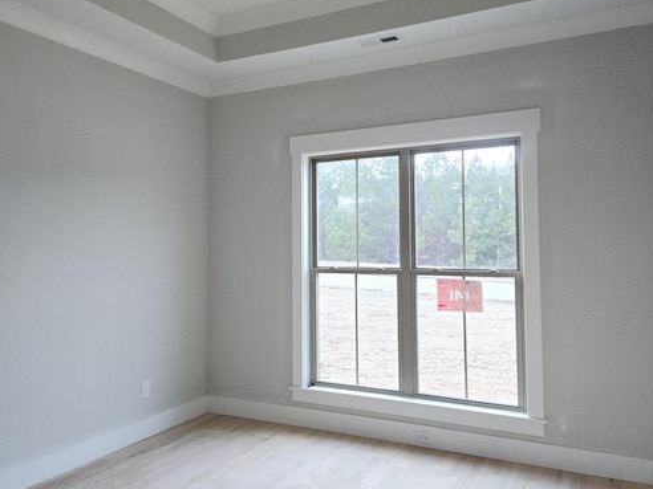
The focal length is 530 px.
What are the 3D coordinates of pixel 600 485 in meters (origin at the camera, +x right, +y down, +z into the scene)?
(1.54, 1.36, 3.01)

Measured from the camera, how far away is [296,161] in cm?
410

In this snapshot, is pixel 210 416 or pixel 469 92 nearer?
pixel 469 92

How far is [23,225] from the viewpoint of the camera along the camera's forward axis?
3.00 metres

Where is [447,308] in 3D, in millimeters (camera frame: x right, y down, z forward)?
(845, 442, 3689)

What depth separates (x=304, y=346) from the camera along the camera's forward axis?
161 inches

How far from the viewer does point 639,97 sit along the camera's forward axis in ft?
9.98

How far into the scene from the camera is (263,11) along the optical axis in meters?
3.64

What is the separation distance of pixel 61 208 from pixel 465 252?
264 cm

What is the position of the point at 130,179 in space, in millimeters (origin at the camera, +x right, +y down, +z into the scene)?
(-1393, -464, 3715)

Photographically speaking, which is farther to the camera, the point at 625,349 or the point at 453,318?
the point at 453,318

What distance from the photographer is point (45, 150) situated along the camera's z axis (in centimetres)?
313

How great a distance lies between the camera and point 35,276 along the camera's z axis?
3.06 metres

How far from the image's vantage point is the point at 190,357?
4.25 m

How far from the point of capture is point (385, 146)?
3.78 metres

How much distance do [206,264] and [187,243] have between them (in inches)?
11.1

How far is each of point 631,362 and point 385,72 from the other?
7.99ft

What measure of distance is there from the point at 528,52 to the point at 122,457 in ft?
12.1

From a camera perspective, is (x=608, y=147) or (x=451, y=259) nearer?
(x=608, y=147)

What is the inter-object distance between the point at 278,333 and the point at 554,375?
6.55ft

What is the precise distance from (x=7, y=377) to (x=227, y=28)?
2701 millimetres
